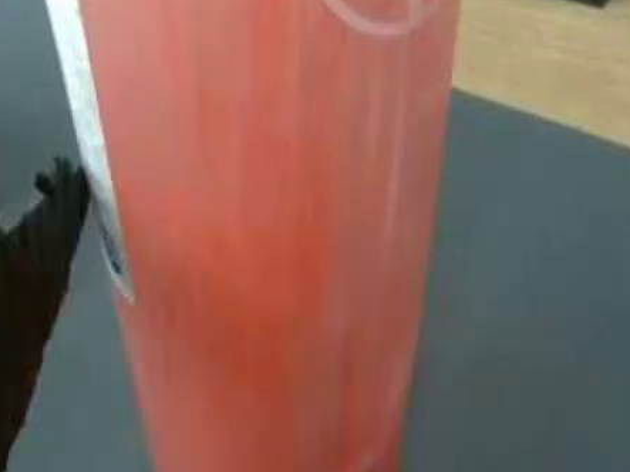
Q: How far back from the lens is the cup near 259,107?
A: roughly 8.8 cm
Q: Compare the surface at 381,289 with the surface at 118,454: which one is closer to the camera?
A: the surface at 381,289
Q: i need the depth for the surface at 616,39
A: roughly 33.7 cm
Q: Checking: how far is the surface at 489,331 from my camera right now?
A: roughly 20.6 cm
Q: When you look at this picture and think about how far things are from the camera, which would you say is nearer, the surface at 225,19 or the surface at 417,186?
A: the surface at 225,19
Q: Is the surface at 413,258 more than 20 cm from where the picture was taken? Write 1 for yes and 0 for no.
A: 0
